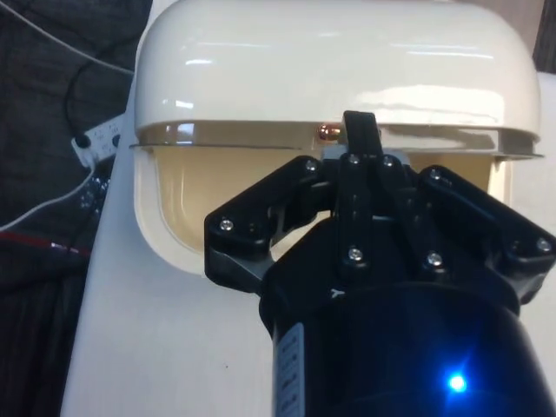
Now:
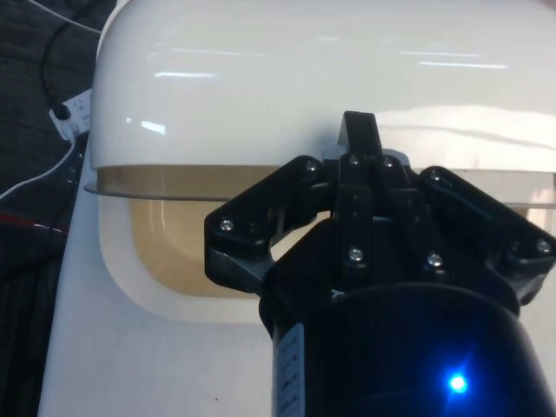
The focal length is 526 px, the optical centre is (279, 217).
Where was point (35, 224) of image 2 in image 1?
[52, 244]
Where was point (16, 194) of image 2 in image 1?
[36, 217]
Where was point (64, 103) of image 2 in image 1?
[85, 133]
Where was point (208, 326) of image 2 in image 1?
[220, 300]
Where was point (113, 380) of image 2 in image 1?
[135, 348]
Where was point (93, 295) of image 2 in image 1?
[120, 273]
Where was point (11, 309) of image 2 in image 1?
[31, 319]
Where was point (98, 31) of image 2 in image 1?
[118, 69]
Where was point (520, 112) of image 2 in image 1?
[464, 84]
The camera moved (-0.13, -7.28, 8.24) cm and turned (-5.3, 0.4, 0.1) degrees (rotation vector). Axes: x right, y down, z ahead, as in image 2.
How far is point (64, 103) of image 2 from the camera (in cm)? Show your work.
In image 1: (85, 133)
Lens distortion: small
Without the rotation = (85, 133) rotated by (5.3, -0.4, -0.1) degrees = (77, 82)
Parallax in y = 82 - 103 = -21 px
Pixels from centre = 82 - 217 = -135 px
Depth = (focal length * move down - pixels from centre * move ahead) / parallax = (526 * (-7.28) - (-135) * 8.24) / (-21) = (-3829.28 - (-1112.4)) / (-21) = -2716.88 / (-21) = 129.4 cm
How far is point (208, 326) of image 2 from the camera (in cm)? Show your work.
In image 1: (220, 300)
Lens distortion: small
Without the rotation = (220, 300) rotated by (5.3, -0.4, -0.1) degrees = (217, 251)
Parallax in y = 251 - 326 = -75 px
Pixels from centre = 251 - 217 = 34 px
Depth = (focal length * move down - pixels from centre * move ahead) / parallax = (526 * (-7.28) - 34 * 8.24) / (-75) = (-3829.28 - 280.16) / (-75) = -4109.44 / (-75) = 54.8 cm
